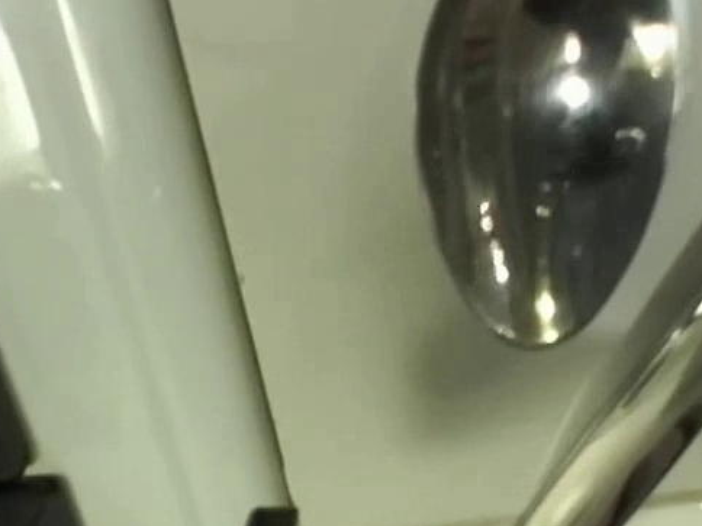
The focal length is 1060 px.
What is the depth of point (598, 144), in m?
0.140
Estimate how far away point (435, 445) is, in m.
0.192
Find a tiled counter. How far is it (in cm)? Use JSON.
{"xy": [401, 464], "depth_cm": 19.4}
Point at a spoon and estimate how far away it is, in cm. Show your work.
Position in the image: (546, 132)
Edge pixels: (416, 115), (672, 115)
Span in pixels = 672 - 416 = 256 px
Actual span ≈ 3.5 cm
Depth = focal length × actual span / span in pixels = 1060 × 3.5 / 256 = 14.5 cm
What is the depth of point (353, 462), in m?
0.194
